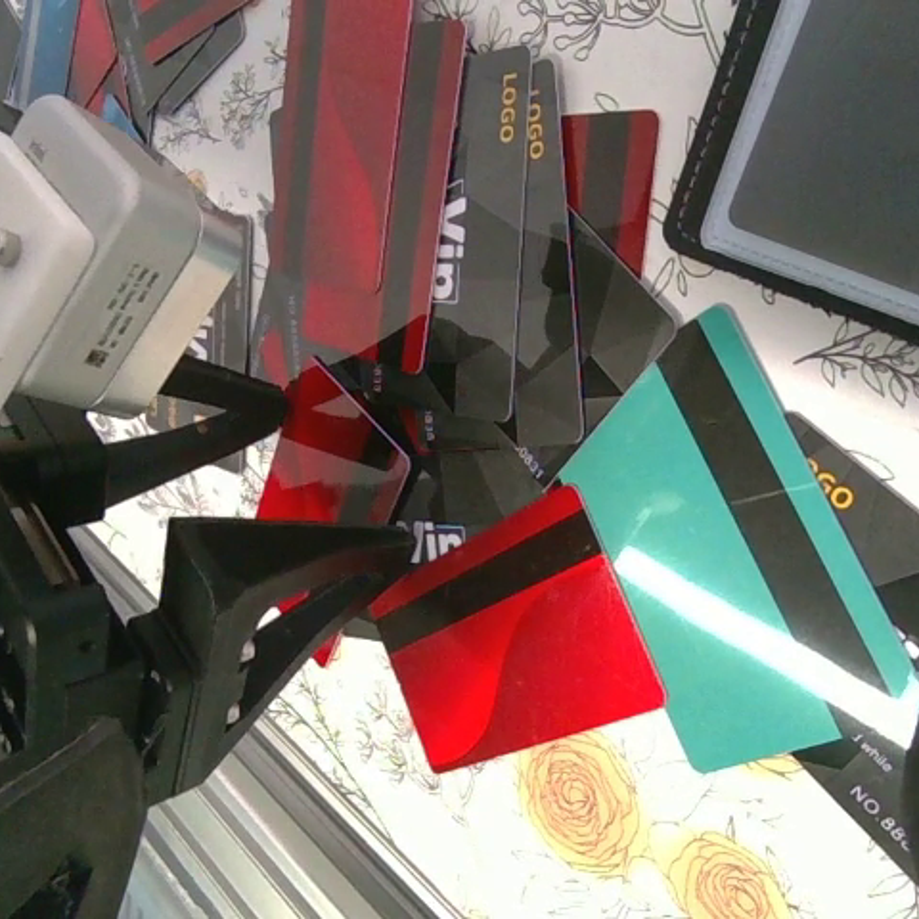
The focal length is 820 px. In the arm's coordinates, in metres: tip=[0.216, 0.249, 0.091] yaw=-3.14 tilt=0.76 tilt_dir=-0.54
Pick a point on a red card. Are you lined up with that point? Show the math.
Red card: pixel (519, 625)
Spot straight below the gripper: (805, 612)
Error right in the image ≈ -0.072 m
Error up in the image ≈ -0.015 m
Image right, in the arm's axes = (cos(yaw), sin(yaw)) = (cos(-3.14), sin(-3.14)) = (-1.000, -0.002)
Image up, in the arm's axes = (-sin(yaw), cos(yaw)) = (0.002, -1.000)
Move = error right · image right + error up · image up = -0.072 · (-1.000, -0.002) + (-0.015) · (0.002, -1.000) = (0.072, 0.015) m
Target = tip + move = (0.216, 0.249) + (0.072, 0.015) = (0.288, 0.264) m
Distance to move = √(0.072² + 0.015²) = 0.074 m
Lined up (within 0.02 m)? 0.074 ≥ 0.02, so no
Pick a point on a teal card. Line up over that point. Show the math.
Teal card: pixel (739, 546)
Spot straight below the gripper: (805, 612)
Error right in the image ≈ -0.014 m
Error up in the image ≈ 0.011 m
Image right, in the arm's axes = (cos(yaw), sin(yaw)) = (cos(-3.14), sin(-3.14)) = (-1.000, -0.002)
Image up, in the arm's axes = (-sin(yaw), cos(yaw)) = (0.002, -1.000)
Move = error right · image right + error up · image up = -0.014 · (-1.000, -0.002) + 0.011 · (0.002, -1.000) = (0.014, -0.011) m
Target = tip + move = (0.216, 0.249) + (0.014, -0.011) = (0.230, 0.238) m
Distance to move = √(0.014² + (-0.011)²) = 0.018 m
Lined up before moving (within 0.02 m)? 0.018 < 0.02, so yes
